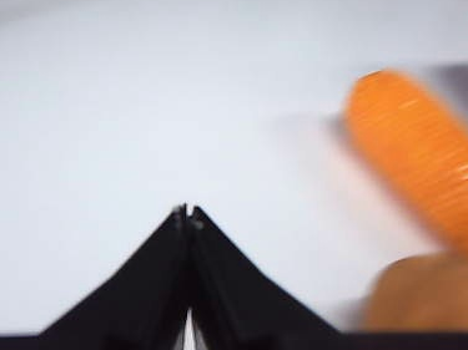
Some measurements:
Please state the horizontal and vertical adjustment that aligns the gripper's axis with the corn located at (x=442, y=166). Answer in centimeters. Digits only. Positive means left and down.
(-12.7, 5.3)

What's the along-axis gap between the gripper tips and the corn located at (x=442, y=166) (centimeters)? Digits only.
14.1

